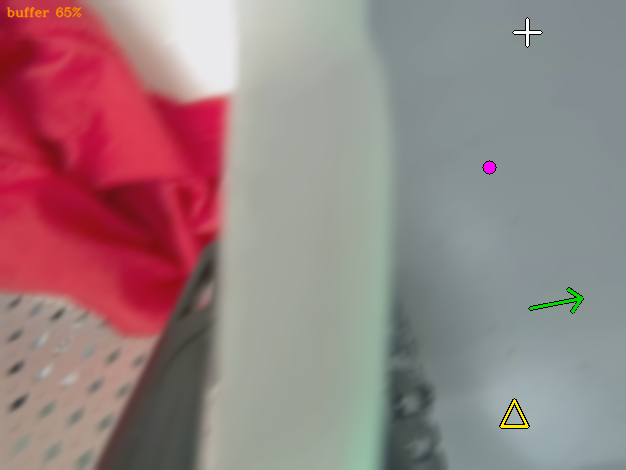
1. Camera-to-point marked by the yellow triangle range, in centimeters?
54.8 centimetres.
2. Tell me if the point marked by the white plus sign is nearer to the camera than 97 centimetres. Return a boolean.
True
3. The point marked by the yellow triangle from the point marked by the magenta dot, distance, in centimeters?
29.9 centimetres.
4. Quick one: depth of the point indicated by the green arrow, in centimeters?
48.4 centimetres.
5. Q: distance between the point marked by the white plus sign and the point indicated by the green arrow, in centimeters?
26.6 centimetres.
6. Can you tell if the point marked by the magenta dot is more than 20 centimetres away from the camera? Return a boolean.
True
